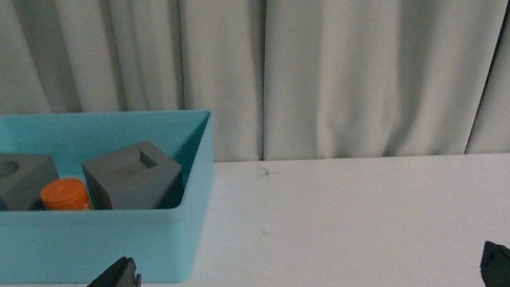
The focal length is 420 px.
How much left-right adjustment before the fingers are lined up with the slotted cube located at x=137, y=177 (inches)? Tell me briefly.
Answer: Best guess: 5.9 inches to the left.
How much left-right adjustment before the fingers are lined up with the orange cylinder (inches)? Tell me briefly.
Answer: Best guess: 8.8 inches to the left.
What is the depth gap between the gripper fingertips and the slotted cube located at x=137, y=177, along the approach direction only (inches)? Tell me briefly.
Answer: Roughly 13.2 inches.
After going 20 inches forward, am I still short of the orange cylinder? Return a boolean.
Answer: false
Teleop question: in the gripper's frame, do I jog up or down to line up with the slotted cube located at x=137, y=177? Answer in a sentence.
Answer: Move the gripper down.
